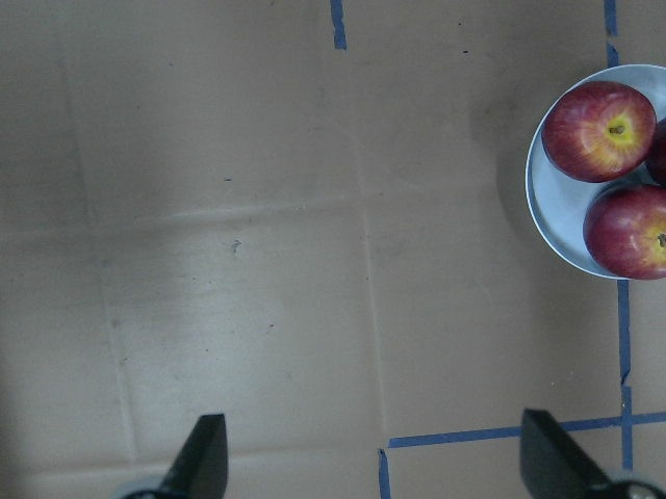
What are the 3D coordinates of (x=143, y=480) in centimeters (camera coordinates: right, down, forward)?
(-19.1, 23.0, 48.1)

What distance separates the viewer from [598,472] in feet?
0.360

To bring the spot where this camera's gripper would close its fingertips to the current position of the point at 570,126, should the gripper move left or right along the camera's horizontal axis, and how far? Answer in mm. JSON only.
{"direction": "right", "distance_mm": 168}

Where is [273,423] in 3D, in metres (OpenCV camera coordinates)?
(-0.060, 0.169, 0.472)

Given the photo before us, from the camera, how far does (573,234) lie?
1.431ft

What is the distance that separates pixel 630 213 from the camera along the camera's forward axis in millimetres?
380

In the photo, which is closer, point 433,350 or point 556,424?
point 556,424

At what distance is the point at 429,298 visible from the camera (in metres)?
0.454

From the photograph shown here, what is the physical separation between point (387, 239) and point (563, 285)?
0.557ft

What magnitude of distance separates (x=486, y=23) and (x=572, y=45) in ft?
0.258

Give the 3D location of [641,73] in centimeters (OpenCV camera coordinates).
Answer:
(26.0, -15.1, 40.7)

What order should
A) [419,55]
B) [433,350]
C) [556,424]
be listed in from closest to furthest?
[556,424] → [419,55] → [433,350]

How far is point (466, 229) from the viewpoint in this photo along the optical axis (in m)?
0.445

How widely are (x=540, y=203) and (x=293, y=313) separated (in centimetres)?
24.7

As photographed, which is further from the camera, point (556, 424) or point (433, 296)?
point (433, 296)

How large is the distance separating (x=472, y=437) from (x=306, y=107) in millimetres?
351

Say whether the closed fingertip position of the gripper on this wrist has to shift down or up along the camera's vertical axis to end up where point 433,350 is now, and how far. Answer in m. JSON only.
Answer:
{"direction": "down", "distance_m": 0.037}

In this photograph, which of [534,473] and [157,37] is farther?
[157,37]

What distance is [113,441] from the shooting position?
476 millimetres

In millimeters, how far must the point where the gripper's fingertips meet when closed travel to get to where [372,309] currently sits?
296

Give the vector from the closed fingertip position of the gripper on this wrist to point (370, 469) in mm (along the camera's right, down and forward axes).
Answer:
(24, 158, 316)

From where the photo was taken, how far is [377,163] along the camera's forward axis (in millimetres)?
438

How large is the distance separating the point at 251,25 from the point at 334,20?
73 millimetres

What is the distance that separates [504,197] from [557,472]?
0.350 m

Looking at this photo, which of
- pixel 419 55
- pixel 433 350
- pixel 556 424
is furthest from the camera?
pixel 433 350

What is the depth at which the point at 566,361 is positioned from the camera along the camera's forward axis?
1.508 feet

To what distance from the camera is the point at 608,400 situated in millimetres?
464
